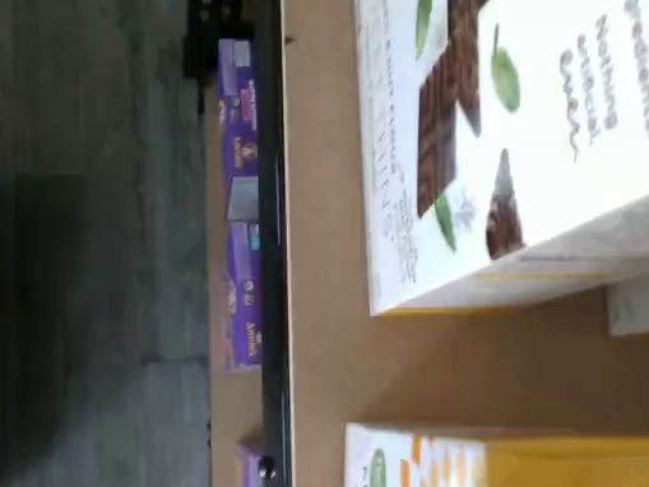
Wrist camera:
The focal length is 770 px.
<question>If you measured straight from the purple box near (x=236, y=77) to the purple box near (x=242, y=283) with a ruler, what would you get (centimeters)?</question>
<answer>20.4 centimeters</answer>
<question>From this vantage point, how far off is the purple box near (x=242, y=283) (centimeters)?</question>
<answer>72.8 centimeters</answer>
